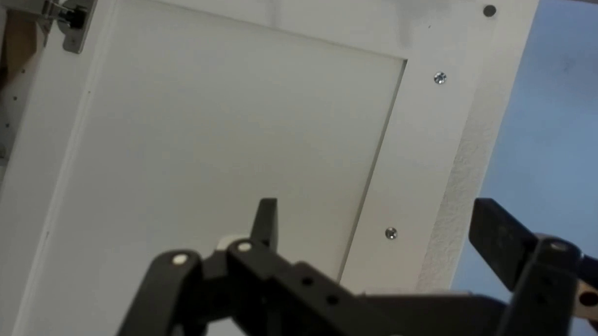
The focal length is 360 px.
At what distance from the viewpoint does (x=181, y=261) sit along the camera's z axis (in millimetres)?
106

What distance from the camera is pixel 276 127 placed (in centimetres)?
30.9

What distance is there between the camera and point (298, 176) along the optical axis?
30.3 centimetres

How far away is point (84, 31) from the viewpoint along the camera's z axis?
343mm

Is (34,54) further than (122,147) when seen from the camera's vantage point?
Yes

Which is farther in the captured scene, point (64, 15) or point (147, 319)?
point (64, 15)

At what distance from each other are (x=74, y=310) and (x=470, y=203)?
37.5cm

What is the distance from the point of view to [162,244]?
323mm

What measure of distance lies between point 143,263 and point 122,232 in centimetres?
3.4

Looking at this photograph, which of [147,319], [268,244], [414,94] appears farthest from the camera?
[414,94]

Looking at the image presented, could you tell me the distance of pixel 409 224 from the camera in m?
0.280

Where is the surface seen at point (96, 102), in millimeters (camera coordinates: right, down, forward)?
(-190, -62, 343)

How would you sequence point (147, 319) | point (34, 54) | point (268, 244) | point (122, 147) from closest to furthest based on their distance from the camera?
point (147, 319) < point (268, 244) < point (122, 147) < point (34, 54)

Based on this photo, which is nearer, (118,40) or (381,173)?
(381,173)

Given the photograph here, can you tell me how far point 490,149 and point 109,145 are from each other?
1.140 ft

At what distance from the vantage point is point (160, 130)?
0.329 meters

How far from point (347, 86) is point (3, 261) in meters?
0.365

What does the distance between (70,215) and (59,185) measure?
30 mm

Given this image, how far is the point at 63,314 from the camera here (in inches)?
13.26

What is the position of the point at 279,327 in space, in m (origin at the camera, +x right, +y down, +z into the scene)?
(-0.005, 0.044, 0.098)

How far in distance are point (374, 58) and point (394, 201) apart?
0.390 ft

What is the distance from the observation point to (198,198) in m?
0.319

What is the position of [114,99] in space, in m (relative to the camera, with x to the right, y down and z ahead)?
(-0.172, -0.064, 0.339)
